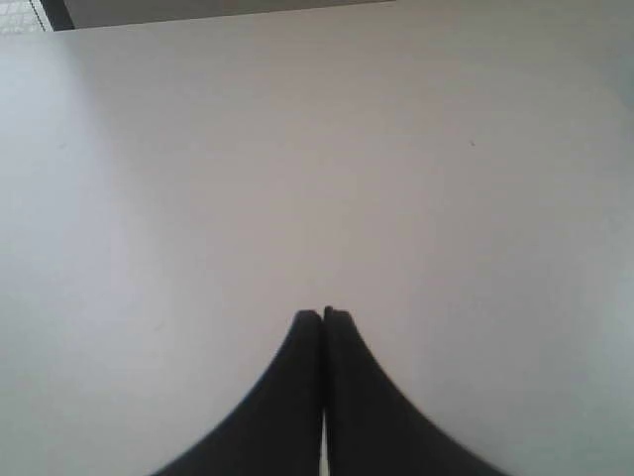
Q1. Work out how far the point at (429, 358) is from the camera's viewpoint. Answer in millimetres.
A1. ~256 mm

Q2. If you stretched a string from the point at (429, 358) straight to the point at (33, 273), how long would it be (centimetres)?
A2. ~25.9 cm

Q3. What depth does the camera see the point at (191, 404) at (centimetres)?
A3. ~24.8 cm

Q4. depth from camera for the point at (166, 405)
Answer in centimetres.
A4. ~24.8 cm

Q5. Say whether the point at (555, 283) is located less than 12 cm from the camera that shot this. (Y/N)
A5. N

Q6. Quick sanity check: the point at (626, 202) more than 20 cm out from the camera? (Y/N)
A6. Y

